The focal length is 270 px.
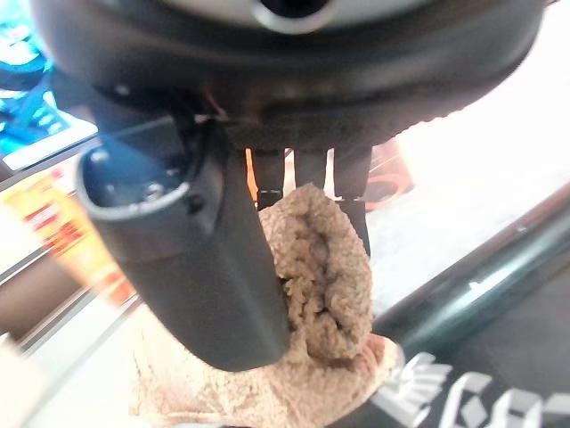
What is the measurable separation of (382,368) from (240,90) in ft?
0.305

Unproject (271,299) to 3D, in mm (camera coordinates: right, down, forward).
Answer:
(-4, 21, 72)

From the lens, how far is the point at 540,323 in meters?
0.098

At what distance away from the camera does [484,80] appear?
5.0cm

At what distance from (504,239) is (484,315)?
4.0 cm

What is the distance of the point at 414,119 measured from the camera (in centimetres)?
6.0

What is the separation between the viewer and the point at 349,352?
8.2 cm

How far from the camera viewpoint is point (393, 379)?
0.107m

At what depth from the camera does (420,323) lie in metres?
0.119

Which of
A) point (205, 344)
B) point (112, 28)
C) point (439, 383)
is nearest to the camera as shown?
point (112, 28)

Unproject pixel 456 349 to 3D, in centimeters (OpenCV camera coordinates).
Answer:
(6.8, 5.1, 10.6)

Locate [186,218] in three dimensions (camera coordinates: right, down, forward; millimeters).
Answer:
(-18, -1, 48)

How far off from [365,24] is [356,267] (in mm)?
59

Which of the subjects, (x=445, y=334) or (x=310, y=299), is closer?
(x=310, y=299)

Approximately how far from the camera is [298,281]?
8.0cm

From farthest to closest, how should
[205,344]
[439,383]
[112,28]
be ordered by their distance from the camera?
[439,383] → [205,344] → [112,28]

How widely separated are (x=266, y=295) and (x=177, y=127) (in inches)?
1.77

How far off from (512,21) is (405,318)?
11.4cm

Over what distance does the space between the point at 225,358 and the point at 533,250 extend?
0.138 meters

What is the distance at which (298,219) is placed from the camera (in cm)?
8.5

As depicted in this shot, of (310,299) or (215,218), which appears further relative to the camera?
(310,299)

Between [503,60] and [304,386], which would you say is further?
[304,386]

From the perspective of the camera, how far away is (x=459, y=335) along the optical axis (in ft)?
0.360
